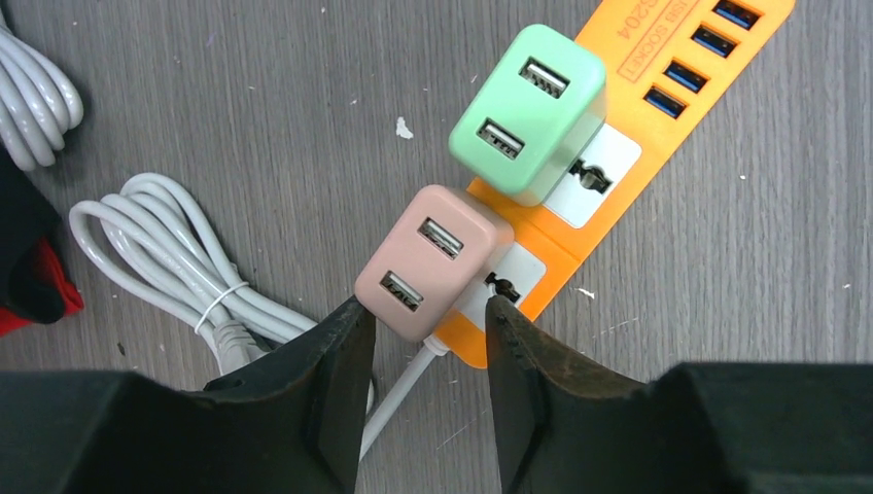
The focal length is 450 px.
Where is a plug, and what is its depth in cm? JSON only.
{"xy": [534, 115], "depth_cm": 10.9}
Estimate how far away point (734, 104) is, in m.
0.163
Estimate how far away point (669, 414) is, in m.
0.038
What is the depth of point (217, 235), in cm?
23.0
